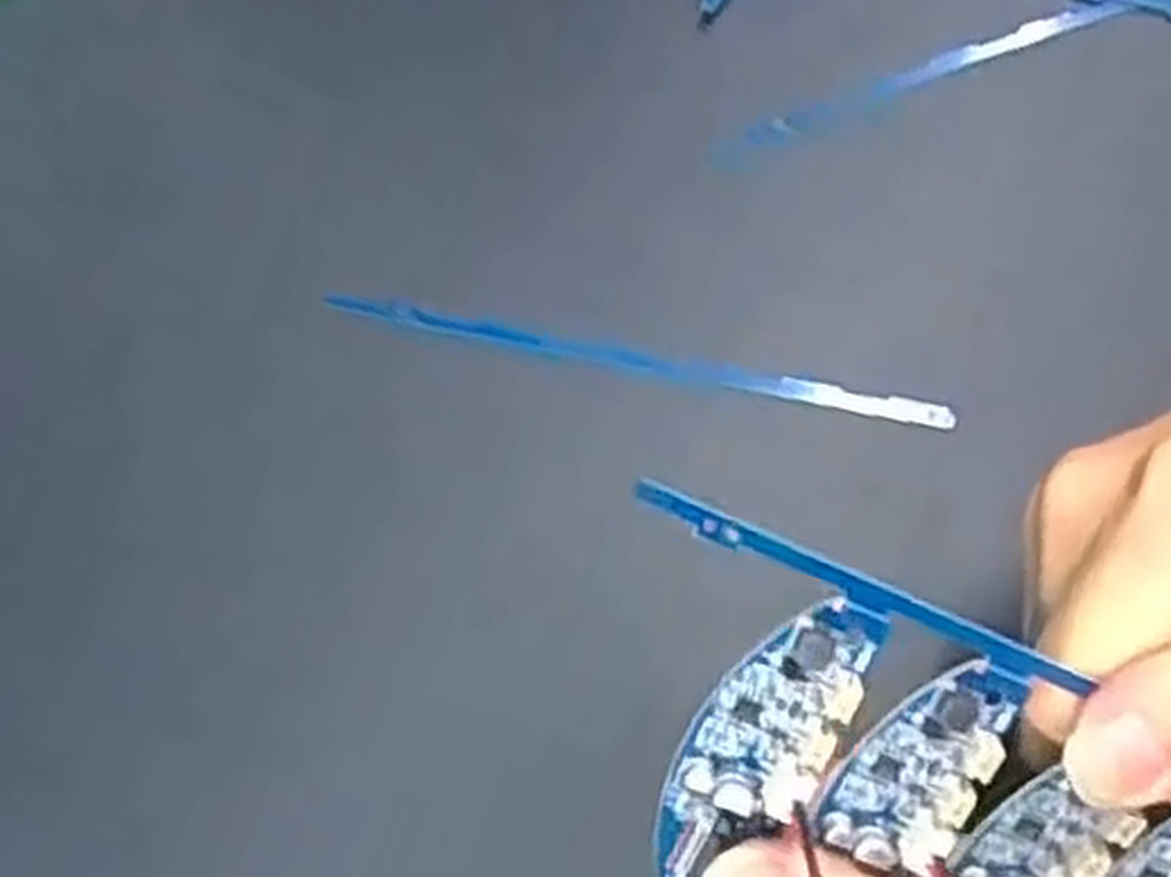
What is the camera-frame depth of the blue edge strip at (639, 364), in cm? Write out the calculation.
Edge pixels: (327, 305), (956, 423)
Physical size across the view ~ 15.8 cm
Size in pixels = sqrt((956 - 327)**2 + (423 - 305)**2) = 640 px
Focal length ~ 1420 px
Depth = focal length * physical size / size in pixels = 1420 * 15.8 / 640 = 35.1 cm
